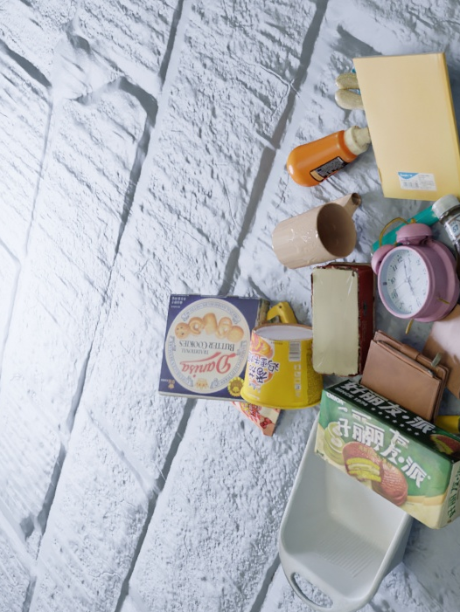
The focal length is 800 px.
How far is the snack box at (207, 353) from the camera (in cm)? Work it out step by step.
Edge pixels: (166, 320), (266, 320)
True size ≈ 17.4 cm
Apparent size = 266 - 166 = 100 px
Distance from the camera = focal length · true size / apparent size = 800 · 17.4 / 100 = 139.2 cm
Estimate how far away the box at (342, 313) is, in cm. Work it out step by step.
Edge pixels: (342, 262), (342, 377)
True size ≈ 17.4 cm
Apparent size = 377 - 262 = 115 px
Distance from the camera = focal length · true size / apparent size = 800 · 17.4 / 115 = 121.0 cm
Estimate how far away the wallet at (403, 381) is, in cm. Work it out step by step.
Edge pixels: (367, 353), (442, 395)
True size ≈ 12.3 cm
Apparent size = √((442 - 367)² + (395 - 353)²) = 86 px
Distance from the camera = focal length · true size / apparent size = 800 · 12.3 / 86 = 114.4 cm
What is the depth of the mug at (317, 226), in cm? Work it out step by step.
Edge pixels: (272, 237), (360, 204)
True size ≈ 14.4 cm
Apparent size = √((360 - 272)² + (237 - 204)²) = 94 px
Distance from the camera = focal length · true size / apparent size = 800 · 14.4 / 94 = 122.6 cm
